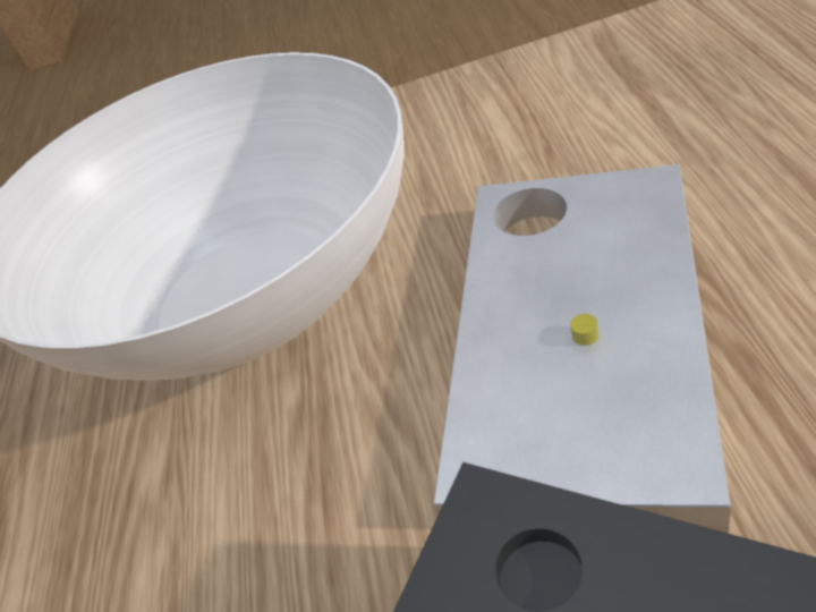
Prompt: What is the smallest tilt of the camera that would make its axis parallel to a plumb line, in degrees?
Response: About 47°.

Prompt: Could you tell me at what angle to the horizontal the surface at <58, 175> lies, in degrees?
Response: About 71°.

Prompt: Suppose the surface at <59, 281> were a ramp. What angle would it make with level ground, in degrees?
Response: About 53°.

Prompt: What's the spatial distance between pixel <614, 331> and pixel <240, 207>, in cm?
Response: About 22.6 centimetres.

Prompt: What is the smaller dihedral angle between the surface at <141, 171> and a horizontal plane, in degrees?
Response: About 54°.

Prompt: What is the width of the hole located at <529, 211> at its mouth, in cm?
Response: About 3.5 centimetres.

